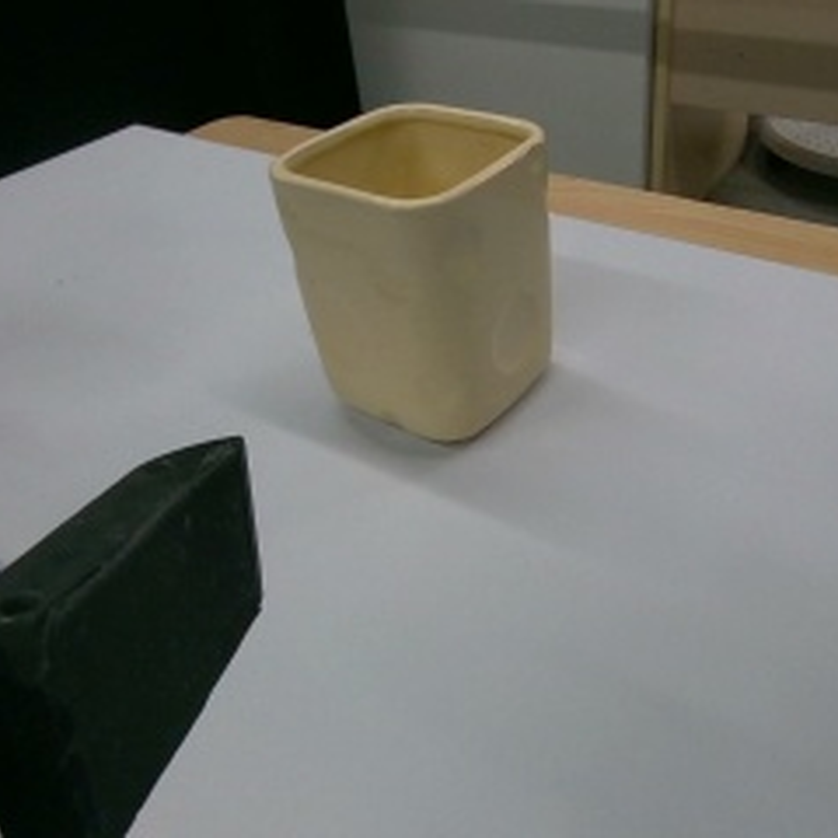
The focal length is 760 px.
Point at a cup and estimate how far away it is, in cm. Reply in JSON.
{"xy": [417, 267], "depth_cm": 25.1}
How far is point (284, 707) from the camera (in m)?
0.227
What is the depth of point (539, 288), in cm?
30.5
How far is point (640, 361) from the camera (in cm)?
35.0
